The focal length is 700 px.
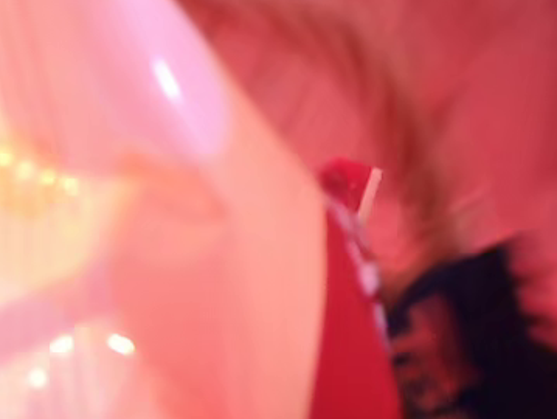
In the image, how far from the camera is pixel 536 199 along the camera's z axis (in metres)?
0.343

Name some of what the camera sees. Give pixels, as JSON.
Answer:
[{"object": "orange-red bag", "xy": [166, 367]}]

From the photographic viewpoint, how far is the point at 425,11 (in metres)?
0.461

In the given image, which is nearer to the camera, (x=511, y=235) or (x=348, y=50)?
(x=511, y=235)

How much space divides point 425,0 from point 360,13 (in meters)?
0.043

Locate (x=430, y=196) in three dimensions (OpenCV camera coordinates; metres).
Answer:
(0.076, -0.006, 0.366)

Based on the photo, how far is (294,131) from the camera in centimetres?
44.1

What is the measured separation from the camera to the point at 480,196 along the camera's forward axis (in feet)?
1.166

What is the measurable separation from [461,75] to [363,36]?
0.082m

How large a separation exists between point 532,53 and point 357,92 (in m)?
0.098

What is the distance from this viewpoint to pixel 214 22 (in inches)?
21.87

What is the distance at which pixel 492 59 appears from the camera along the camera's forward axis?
16.19 inches

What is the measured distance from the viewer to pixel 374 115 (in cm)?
42.1

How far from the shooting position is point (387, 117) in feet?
1.362

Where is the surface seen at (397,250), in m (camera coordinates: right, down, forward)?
(0.058, 0.020, 0.353)

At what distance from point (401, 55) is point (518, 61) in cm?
7.0
